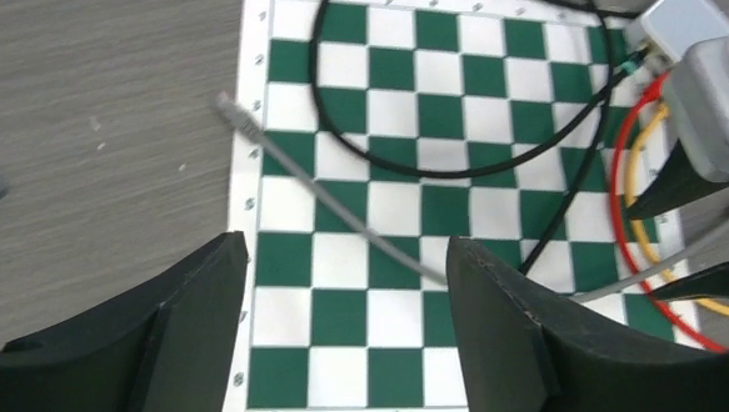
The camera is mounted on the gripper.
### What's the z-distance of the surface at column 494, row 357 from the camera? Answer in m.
0.099 m.

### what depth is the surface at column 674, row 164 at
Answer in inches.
10.8 in.

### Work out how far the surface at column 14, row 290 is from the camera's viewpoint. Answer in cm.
32.8 cm.

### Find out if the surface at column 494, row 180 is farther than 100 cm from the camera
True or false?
False.

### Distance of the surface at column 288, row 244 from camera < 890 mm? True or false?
True.

